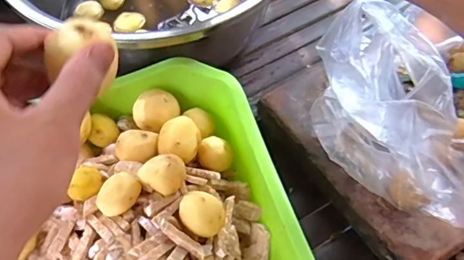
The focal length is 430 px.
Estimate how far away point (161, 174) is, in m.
0.318
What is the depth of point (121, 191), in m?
0.314
